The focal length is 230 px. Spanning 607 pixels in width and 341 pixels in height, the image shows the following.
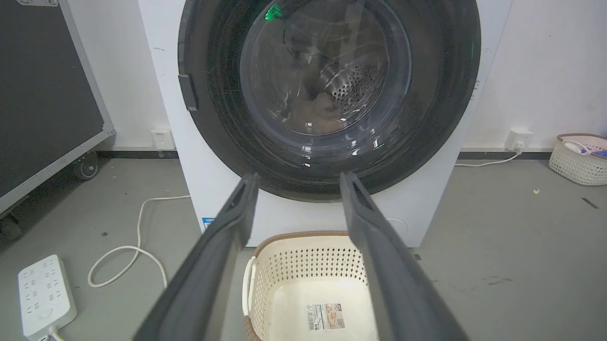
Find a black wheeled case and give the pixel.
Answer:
(43, 94)

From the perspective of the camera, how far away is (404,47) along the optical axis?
402mm

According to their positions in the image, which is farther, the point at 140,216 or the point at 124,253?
the point at 140,216

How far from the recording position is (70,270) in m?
0.625

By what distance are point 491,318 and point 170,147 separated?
1.309 metres

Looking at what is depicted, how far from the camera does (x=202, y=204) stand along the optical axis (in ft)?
1.882

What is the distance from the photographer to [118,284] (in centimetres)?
59.2

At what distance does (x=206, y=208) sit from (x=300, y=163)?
0.916ft

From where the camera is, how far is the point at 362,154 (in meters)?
0.472

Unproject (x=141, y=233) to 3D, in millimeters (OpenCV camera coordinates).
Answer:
(-525, 221, 742)

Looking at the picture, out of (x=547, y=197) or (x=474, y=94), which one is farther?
(x=547, y=197)

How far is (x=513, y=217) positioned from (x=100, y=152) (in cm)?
182.9

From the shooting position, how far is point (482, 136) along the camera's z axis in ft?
3.520

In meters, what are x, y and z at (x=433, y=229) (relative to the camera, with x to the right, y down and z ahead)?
(0.431, 0.212, 0.753)

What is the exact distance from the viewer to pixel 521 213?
814 mm

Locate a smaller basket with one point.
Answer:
[576,158]

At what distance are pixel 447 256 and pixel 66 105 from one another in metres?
1.420

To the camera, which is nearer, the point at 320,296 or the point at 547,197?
the point at 320,296

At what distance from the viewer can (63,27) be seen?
788mm
